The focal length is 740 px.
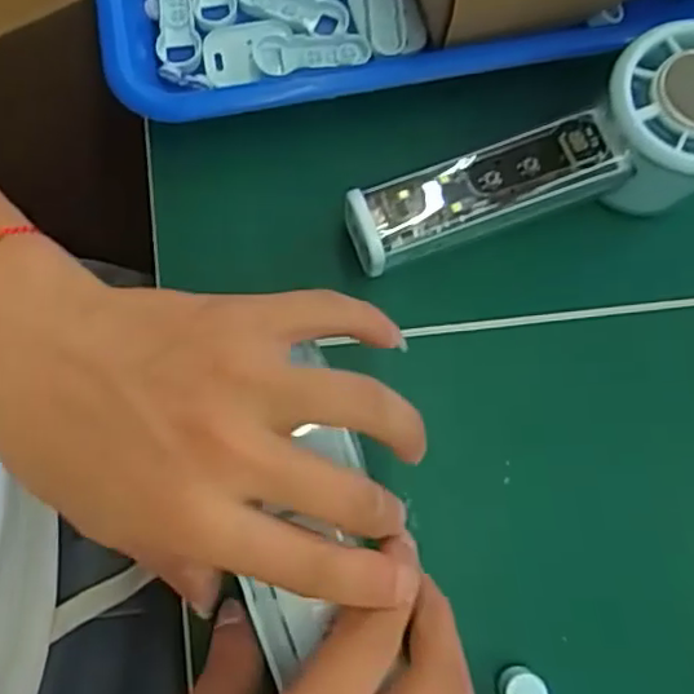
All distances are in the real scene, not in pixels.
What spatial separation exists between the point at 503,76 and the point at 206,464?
0.194 m

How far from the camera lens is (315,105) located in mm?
285

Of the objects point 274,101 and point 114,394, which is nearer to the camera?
point 114,394

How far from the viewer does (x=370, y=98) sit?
0.945ft

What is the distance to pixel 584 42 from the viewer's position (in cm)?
29.4

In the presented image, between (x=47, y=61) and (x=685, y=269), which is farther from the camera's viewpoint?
(x=47, y=61)

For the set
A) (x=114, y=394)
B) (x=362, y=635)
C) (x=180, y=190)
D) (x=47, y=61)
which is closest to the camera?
(x=114, y=394)

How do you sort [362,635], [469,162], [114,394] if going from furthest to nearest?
[469,162], [362,635], [114,394]

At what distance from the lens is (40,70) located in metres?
0.490

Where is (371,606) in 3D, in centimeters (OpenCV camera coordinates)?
(0.6, 7.5, 23.2)

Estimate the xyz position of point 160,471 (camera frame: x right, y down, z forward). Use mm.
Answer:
(-50, 32, 199)

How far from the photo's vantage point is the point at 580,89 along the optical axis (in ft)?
0.974

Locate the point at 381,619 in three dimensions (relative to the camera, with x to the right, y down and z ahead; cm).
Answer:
(0.9, 7.9, 23.4)

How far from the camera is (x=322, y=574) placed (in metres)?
0.217

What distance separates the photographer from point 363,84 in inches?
11.25

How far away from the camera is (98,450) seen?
0.199 meters

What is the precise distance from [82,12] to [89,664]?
39.9cm

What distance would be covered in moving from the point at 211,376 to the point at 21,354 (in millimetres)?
54

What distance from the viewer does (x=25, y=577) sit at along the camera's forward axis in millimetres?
316

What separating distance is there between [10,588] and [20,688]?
41mm

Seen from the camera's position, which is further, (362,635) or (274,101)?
(274,101)

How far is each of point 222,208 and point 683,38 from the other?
0.603ft

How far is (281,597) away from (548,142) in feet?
0.606
